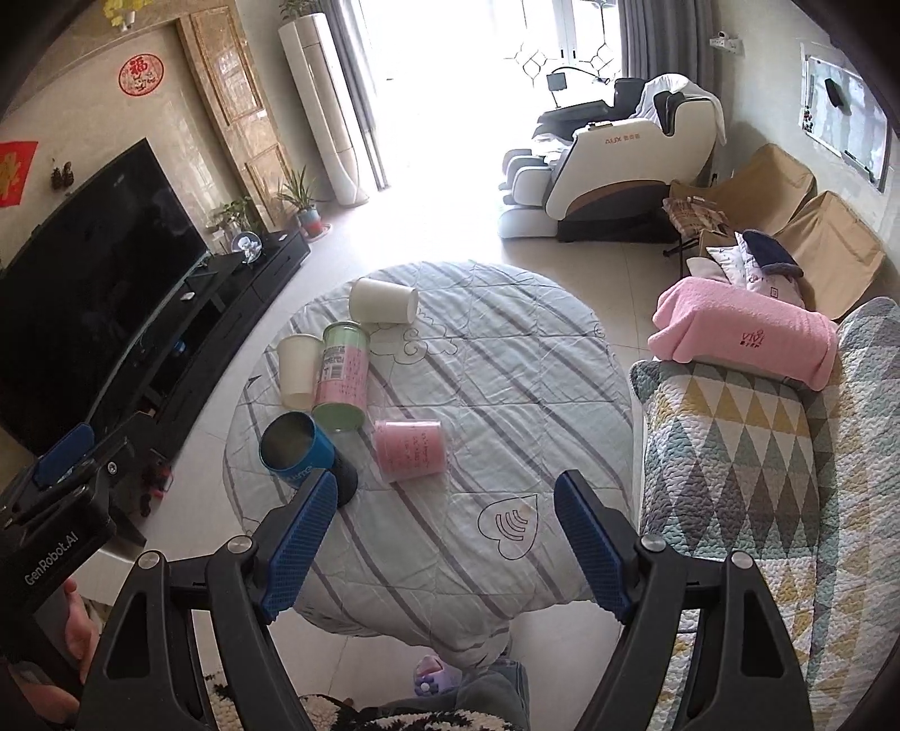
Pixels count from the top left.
> To centre the pink towel seen at (707, 318) in the photo, should the pink towel seen at (707, 318) be slid left or right, as seen from the camera?
left
> If this picture were projected onto a screen, which side would the pink towel seen at (707, 318) be on for the audience in front: left or right?
right
